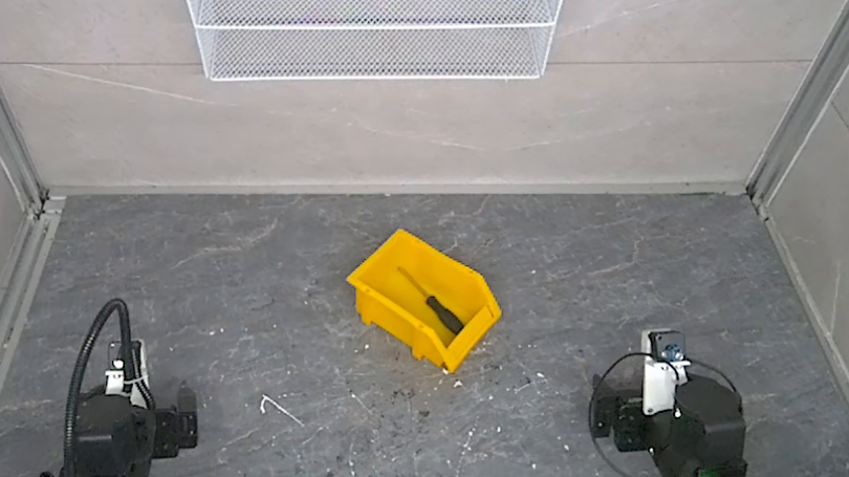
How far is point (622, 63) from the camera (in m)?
1.09
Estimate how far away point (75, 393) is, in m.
0.70
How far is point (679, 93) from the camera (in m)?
1.14
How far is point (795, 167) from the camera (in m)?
1.21
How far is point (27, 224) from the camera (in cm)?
126.0
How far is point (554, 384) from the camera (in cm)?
101.4
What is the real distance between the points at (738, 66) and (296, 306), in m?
0.73
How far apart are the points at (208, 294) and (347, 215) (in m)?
0.26
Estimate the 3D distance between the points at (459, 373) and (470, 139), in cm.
39.1
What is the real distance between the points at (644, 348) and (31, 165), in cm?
95.5
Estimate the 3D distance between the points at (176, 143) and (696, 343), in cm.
82.2
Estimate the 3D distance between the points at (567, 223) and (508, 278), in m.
0.15
